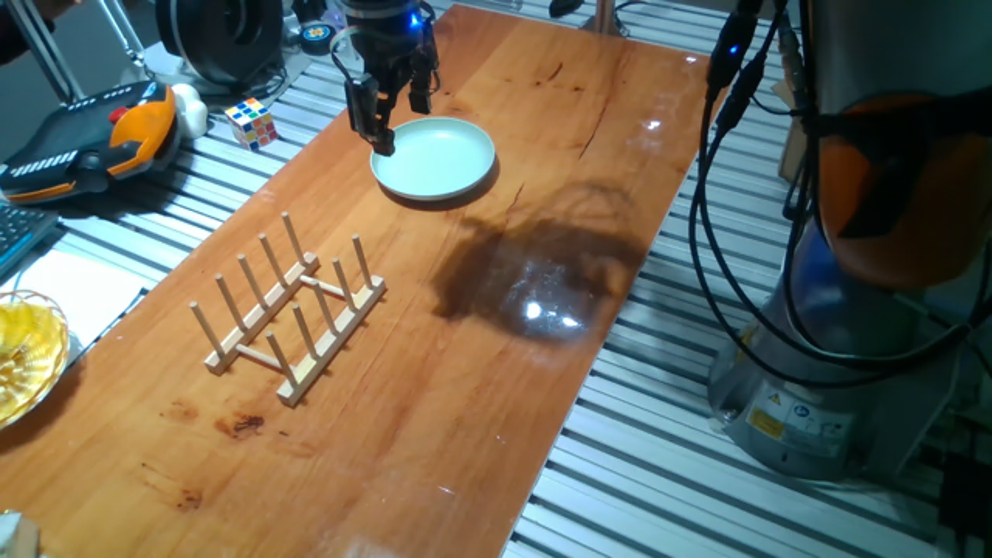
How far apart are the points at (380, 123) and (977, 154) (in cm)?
53.7
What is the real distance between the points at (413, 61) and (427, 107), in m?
0.090
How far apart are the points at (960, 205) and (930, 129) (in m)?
0.053
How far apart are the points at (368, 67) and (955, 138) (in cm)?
52.4
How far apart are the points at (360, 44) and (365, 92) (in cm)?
4.9
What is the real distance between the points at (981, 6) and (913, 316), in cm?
20.6
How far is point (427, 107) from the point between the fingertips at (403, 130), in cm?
4.3
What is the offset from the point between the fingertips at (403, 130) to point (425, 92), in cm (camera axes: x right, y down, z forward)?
2.5, -4.5, 0.0
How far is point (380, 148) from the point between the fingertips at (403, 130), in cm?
5.8
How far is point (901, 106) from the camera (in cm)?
45.1
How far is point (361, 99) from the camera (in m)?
0.724
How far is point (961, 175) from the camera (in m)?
0.450
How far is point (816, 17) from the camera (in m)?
0.479
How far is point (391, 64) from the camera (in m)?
0.745
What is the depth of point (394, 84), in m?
0.751
